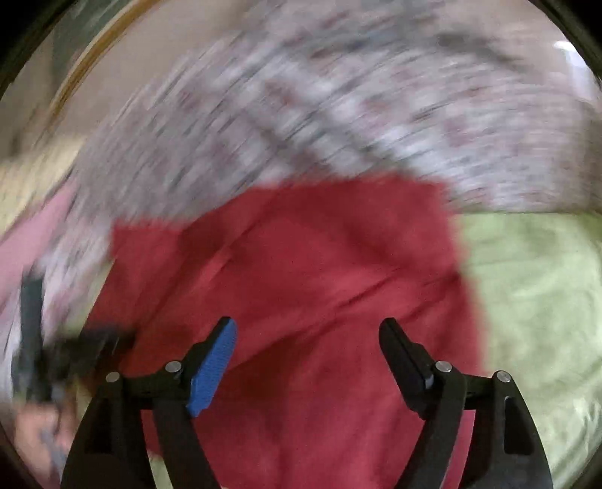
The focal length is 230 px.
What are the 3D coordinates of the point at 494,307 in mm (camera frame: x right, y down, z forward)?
(215, 56, 192)

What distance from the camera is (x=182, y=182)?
1.228 ft

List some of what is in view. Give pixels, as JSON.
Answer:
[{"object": "jacket", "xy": [301, 263]}]

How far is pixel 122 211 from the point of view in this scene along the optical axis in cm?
44.4

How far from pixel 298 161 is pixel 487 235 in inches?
12.34

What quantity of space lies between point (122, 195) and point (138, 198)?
67 mm

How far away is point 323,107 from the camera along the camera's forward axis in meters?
0.274

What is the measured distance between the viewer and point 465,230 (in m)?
0.290

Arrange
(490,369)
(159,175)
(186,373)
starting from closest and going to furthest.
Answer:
(186,373) → (490,369) → (159,175)

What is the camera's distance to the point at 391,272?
0.206 meters

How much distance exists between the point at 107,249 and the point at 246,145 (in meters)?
0.461

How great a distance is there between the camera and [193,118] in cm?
29.7

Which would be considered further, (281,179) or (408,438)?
(281,179)

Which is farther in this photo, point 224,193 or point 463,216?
point 224,193

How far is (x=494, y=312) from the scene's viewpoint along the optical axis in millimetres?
188

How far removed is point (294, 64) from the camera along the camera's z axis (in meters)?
0.255

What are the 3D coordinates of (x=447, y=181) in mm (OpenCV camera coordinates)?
(218, -116, 294)

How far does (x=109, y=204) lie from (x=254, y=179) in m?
0.448
